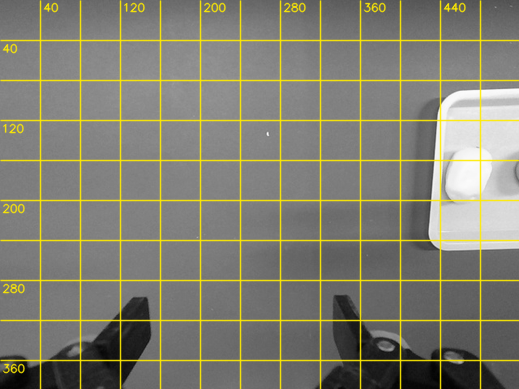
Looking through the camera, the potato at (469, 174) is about 19.3 inches away.
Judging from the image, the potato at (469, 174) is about 3.5 inches long.
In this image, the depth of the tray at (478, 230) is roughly 21.9 inches.
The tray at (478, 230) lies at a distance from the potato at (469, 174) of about 5.2 inches.
